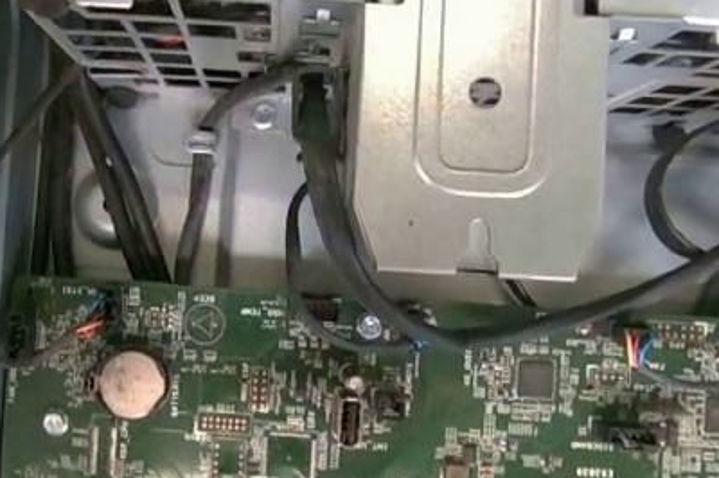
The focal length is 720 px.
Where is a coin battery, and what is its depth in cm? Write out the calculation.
Position in the image: (132, 380)
Edges: (96, 385), (168, 385)
Apparent size = 168 - 96 = 72 px
True size ~ 2.2 cm
Depth = focal length * true size / apparent size = 720 * 2.2 / 72 = 22.0 cm
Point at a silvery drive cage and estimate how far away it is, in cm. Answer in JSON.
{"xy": [480, 65], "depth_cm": 13.8}
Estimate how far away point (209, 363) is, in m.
0.219
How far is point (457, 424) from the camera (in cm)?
21.7
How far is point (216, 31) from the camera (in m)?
0.168
